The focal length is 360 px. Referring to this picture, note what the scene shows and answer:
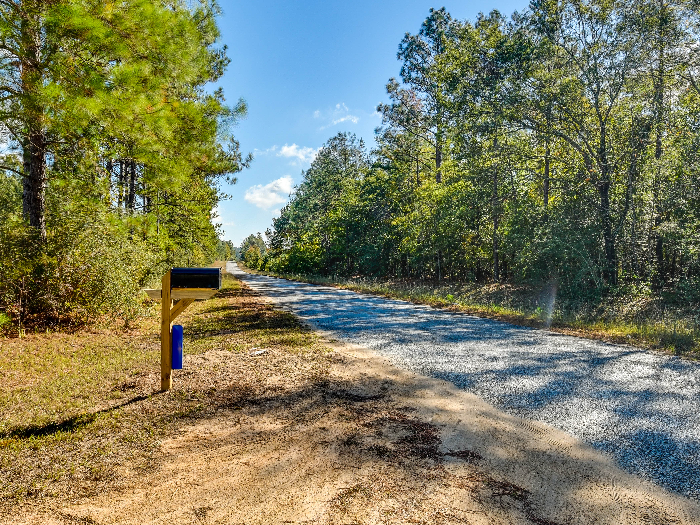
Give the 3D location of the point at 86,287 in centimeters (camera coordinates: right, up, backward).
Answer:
(-526, -49, -727)

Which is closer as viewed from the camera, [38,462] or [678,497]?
[678,497]

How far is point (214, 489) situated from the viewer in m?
2.23

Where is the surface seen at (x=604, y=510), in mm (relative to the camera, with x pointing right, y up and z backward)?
(1477, -1436, -2039)

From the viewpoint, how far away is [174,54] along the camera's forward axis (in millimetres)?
5650

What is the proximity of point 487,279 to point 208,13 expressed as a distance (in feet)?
65.1

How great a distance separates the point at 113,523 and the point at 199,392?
1974 millimetres

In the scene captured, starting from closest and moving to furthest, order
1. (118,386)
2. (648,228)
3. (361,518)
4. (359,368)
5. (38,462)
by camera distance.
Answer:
1. (361,518)
2. (38,462)
3. (118,386)
4. (359,368)
5. (648,228)

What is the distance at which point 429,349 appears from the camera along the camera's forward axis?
19.7 feet

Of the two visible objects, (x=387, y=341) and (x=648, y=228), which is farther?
(x=648, y=228)

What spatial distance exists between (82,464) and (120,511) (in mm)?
756

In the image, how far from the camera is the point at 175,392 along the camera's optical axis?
12.6 ft

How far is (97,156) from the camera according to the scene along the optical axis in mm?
7662

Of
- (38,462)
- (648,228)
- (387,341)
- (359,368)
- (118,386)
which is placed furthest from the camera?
(648,228)

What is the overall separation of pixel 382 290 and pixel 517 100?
34.3 feet

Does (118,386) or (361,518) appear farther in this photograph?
(118,386)

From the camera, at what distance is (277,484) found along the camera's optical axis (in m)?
2.25

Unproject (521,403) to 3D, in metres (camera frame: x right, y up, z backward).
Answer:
(1.78, -1.46, -3.66)

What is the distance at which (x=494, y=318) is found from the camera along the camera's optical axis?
998cm

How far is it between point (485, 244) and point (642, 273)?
26.3 feet

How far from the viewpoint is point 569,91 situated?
1224 centimetres

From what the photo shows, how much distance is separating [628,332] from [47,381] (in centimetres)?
1013

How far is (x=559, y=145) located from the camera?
1636 cm
